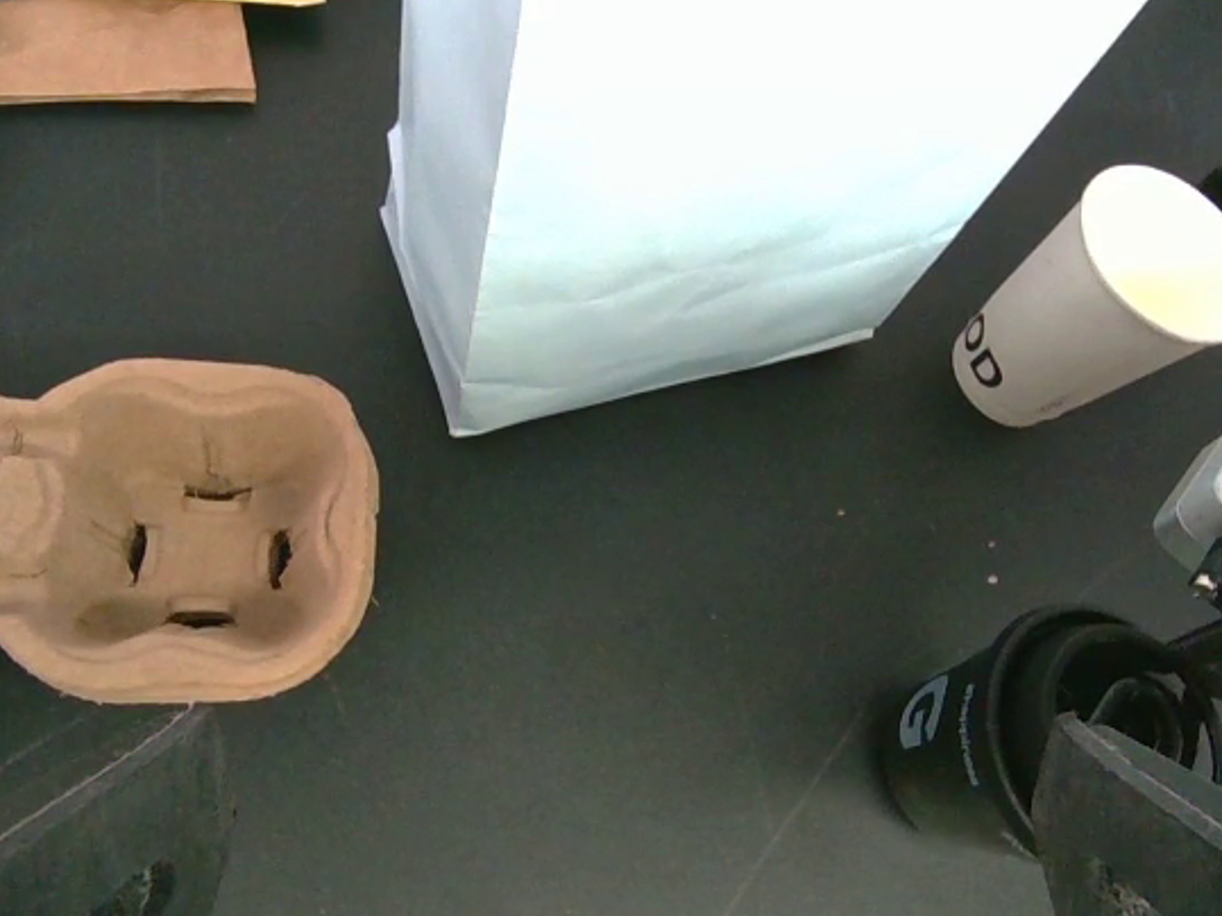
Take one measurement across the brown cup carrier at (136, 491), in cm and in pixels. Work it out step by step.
Physical size ~ 10.5 cm
Endpoints: (124, 700), (144, 361)
Size in the image = sqrt((144 - 124)**2 + (700 - 361)**2) = 340 px
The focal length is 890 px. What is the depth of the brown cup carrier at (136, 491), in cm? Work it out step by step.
Distance from the camera = focal length * physical size / size in the image = 890 * 10.5 / 340 = 27.5 cm
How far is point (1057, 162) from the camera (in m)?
0.541
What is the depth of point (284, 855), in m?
0.290
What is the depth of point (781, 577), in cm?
38.0
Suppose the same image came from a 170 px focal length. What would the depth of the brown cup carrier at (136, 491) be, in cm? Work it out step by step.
Distance from the camera = focal length * physical size / size in the image = 170 * 10.5 / 340 = 5.2 cm
